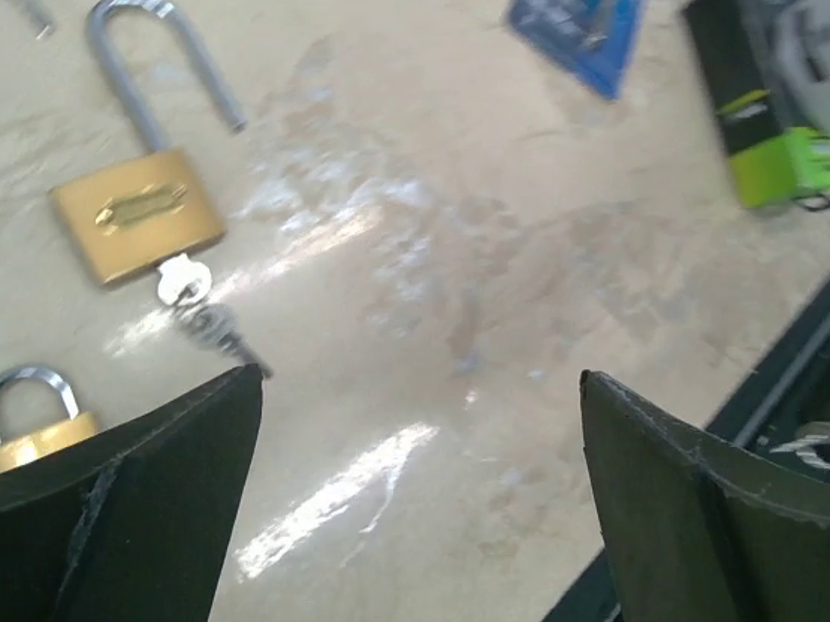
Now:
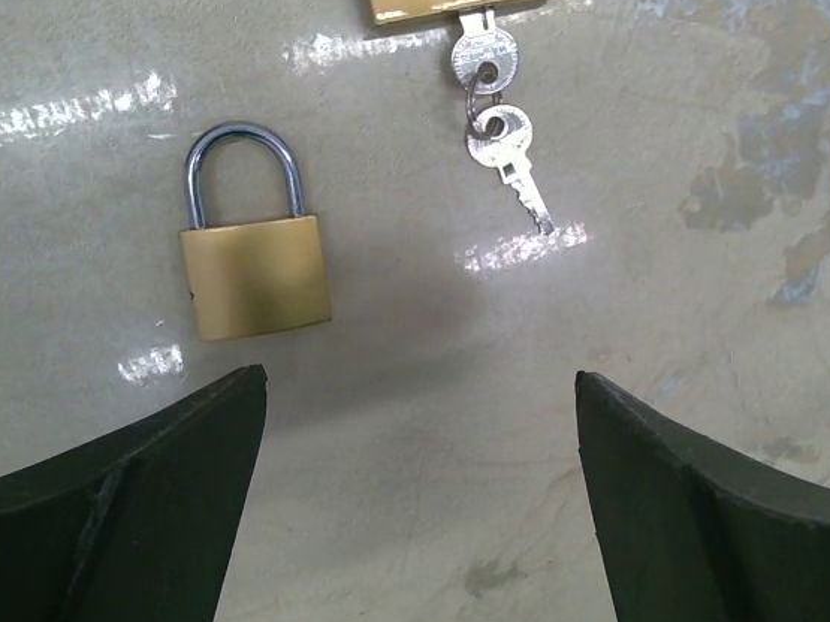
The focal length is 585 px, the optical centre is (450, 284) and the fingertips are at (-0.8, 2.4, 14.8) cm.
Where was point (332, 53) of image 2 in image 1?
[80, 309]
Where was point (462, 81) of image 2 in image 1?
[173, 300]
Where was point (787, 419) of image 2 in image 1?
[507, 454]
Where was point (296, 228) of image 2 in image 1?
[73, 423]
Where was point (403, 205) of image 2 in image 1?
[156, 388]
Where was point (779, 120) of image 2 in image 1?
[403, 263]
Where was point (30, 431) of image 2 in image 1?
out of view
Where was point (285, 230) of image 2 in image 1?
[65, 427]
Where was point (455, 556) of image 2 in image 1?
out of view
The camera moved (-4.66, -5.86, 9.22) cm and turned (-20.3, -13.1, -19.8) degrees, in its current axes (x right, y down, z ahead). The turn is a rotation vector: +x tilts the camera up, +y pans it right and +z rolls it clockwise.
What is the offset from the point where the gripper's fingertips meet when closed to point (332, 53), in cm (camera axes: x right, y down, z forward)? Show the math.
In image 1: (80, 309)
Lens distortion: too large to triangulate
Depth: about 16.0 cm
Right of the camera = (x - centre x) * depth / focal length = (332 - 450) * 16.0 / 585 = -3.2 cm
Down from the camera = (y - centre y) * depth / focal length = (53 - 284) * 16.0 / 585 = -6.3 cm
Offset = (right, down, depth) - fingertips = (-3.2, -6.3, 16.0) - (-0.8, 2.4, 14.8) = (-2.4, -8.7, 1.2) cm
Between the fingers? no
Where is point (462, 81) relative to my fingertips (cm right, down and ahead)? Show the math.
In image 1: (173, 300)
Lens distortion: small
Corrected for the turn = (173, 300) rotated by (20.3, 13.1, 19.8) degrees = (354, 21)
Parallax in x = 354 - 462 = -108 px
Pixels from centre = 354 - 450 = -96 px
Depth = (focal length * move right - pixels from centre * move ahead) / parallax = (585 * (-4.66) - (-96) * 9.22) / (-108) = (-2726.1 - (-885.12)) / (-108) = -1840.98 / (-108) = 17.0 cm
Right of the camera = (x - centre x) * depth / focal length = (462 - 450) * 17.0 / 585 = 0.3 cm
Down from the camera = (y - centre y) * depth / focal length = (81 - 284) * 17.0 / 585 = -5.9 cm
Offset = (right, down, depth) - fingertips = (0.3, -5.9, 17.0) - (-0.8, 2.4, 14.8) = (1.1, -8.3, 2.2) cm
Between the fingers? no
